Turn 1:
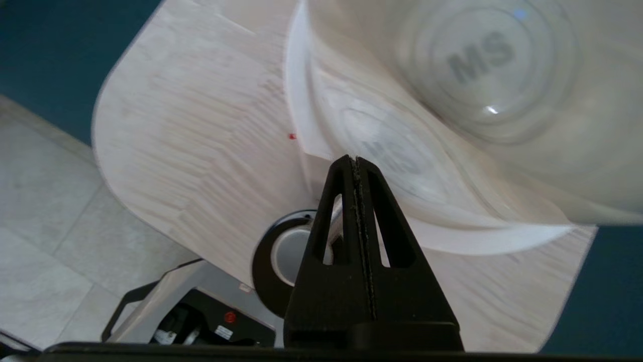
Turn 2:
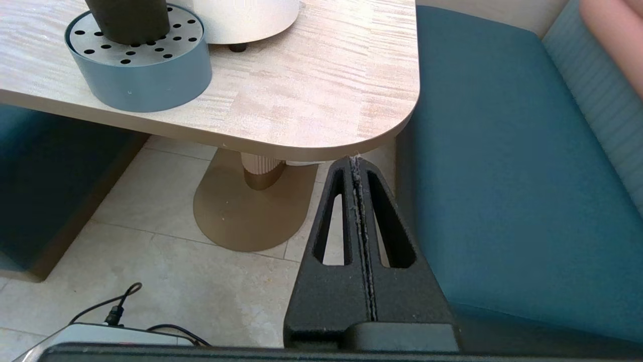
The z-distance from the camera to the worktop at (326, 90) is 1.1 feet.
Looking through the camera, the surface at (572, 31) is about 3.4 feet away.
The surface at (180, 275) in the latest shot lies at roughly 3.1 feet from the camera.
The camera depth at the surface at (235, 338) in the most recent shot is 2.8 feet.
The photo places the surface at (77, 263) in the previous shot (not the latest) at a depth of 4.0 feet.
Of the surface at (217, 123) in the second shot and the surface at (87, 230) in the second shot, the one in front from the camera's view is the surface at (217, 123) in the second shot.
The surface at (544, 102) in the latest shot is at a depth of 3.0 feet.
